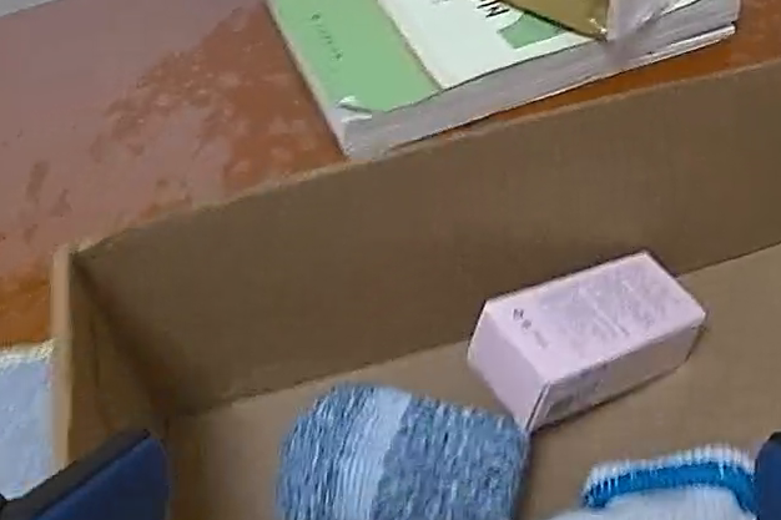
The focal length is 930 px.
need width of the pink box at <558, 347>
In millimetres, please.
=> Roughly 46 millimetres.
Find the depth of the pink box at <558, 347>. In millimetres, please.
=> Roughly 312 millimetres.
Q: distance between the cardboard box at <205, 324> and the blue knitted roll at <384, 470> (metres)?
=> Roughly 0.083 metres.
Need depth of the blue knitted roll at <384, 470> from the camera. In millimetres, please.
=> Roughly 289 millimetres.
